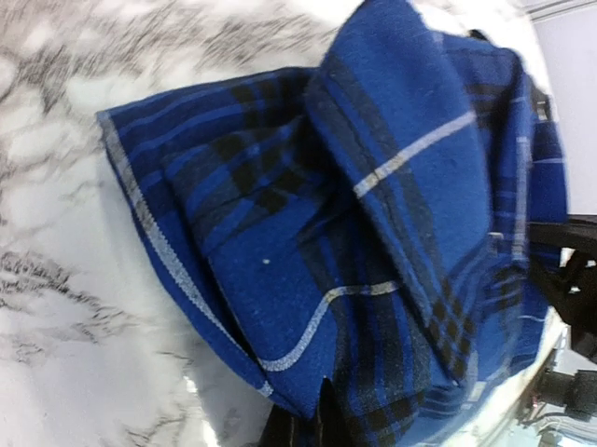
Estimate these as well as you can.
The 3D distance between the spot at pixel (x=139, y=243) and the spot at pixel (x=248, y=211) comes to 4.8 centimeters.
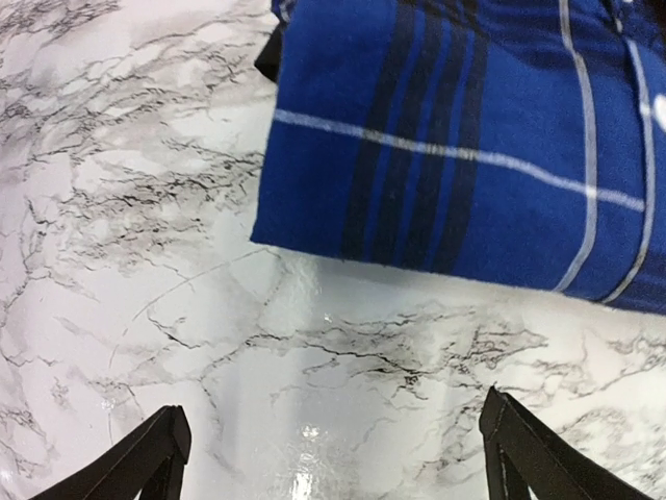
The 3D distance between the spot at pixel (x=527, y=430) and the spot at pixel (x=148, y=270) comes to 15.8 centimeters.
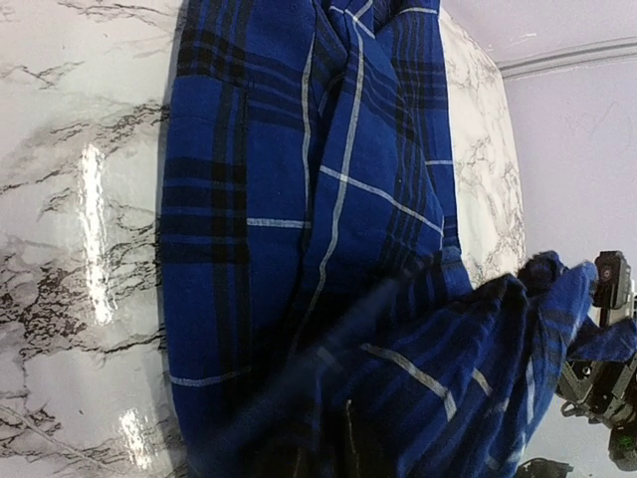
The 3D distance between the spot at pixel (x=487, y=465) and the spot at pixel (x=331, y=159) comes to 14.0 centimeters.
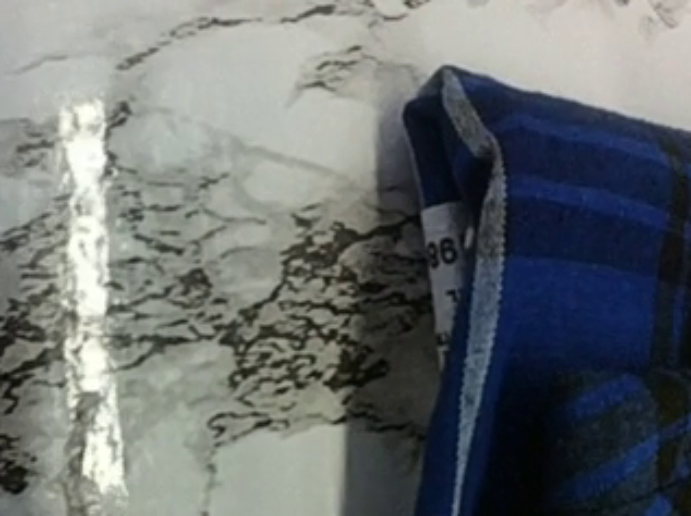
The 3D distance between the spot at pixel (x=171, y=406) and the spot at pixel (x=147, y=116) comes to 4.0 centimeters.
